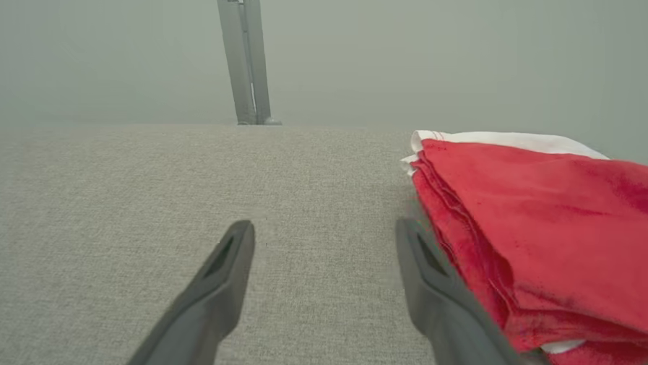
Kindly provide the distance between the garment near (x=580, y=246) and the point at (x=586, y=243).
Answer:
0.6 cm
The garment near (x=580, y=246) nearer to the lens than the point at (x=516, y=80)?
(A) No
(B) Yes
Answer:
(B)
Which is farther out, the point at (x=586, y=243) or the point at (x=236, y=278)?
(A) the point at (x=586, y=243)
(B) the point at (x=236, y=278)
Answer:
(A)
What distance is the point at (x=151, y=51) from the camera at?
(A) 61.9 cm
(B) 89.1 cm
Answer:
(A)
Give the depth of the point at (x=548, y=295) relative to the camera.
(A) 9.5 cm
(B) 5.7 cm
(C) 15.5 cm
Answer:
(C)
